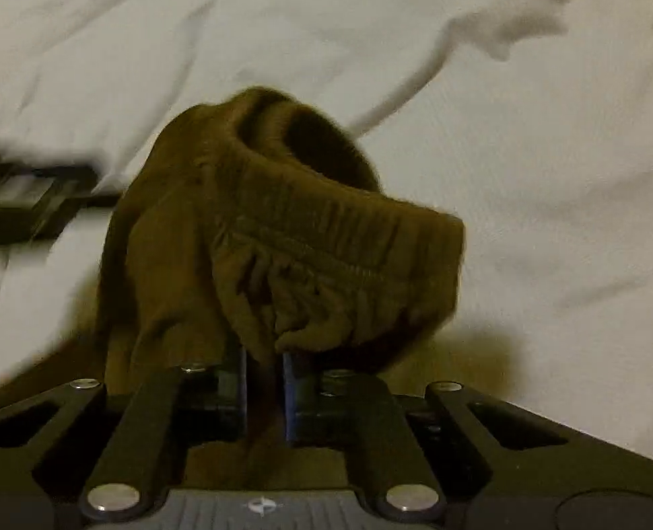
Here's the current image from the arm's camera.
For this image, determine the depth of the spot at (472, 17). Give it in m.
0.260

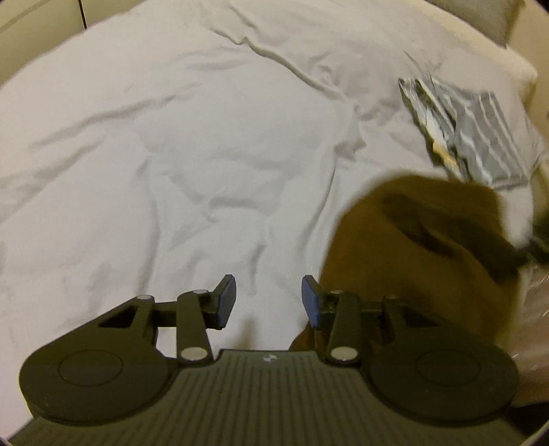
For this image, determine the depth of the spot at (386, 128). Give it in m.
0.345

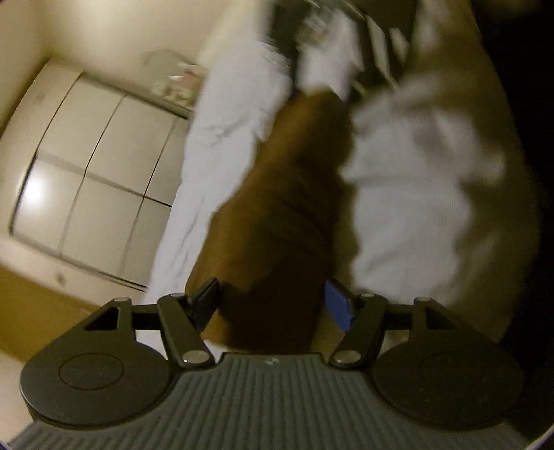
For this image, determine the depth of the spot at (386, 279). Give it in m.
0.144

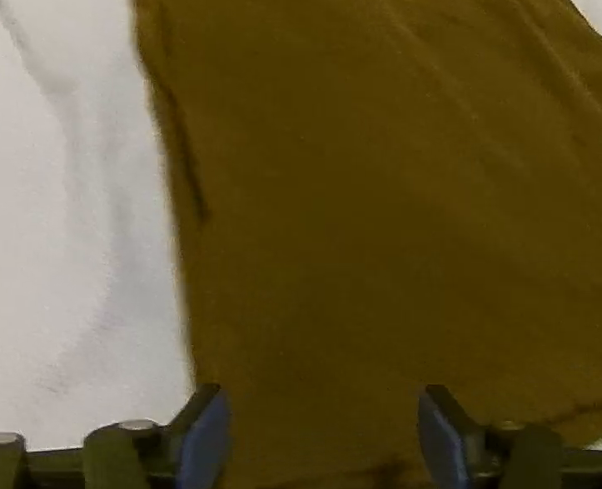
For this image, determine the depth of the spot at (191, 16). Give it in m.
0.229

